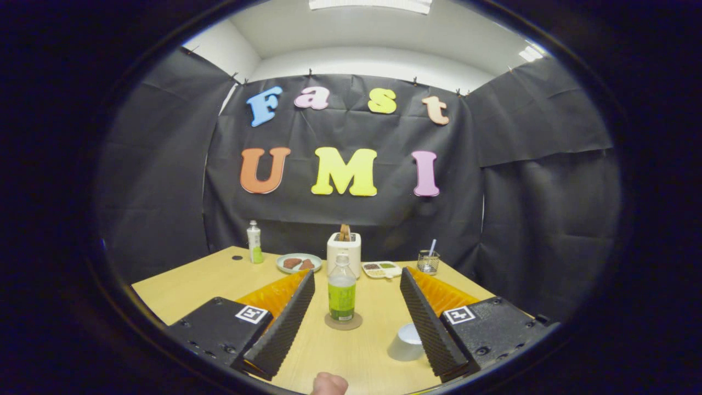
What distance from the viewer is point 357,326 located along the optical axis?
1.048ft

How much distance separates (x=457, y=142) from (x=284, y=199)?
43.86 inches

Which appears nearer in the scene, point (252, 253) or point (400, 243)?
point (252, 253)

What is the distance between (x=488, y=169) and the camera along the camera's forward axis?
876mm

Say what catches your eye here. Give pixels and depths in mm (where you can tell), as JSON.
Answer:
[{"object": "straw", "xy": [433, 246], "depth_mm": 695}, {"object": "white divided tray", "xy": [380, 269], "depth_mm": 685}, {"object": "round brown coaster", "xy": [343, 321], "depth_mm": 336}, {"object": "tabletop", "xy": [192, 285]}, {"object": "pale round plate", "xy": [303, 257], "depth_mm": 763}, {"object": "white boxy toaster", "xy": [344, 249], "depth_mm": 606}]

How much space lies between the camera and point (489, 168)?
86.8cm

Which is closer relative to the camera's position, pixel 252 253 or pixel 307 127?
pixel 252 253

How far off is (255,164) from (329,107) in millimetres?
590

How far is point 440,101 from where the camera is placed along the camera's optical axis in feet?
3.166

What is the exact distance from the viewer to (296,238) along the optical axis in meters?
0.863

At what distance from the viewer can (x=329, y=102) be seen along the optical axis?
937 mm

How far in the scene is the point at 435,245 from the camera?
90.6 centimetres

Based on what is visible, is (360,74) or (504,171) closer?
(504,171)

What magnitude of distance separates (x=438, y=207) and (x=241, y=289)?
1.023 metres

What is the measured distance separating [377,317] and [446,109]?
1371 millimetres

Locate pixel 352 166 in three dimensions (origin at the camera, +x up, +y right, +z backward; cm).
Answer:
(21.0, -1.8, -92.3)

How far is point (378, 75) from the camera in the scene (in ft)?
3.200

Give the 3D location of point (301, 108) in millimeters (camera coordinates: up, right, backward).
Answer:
(668, -345, -925)
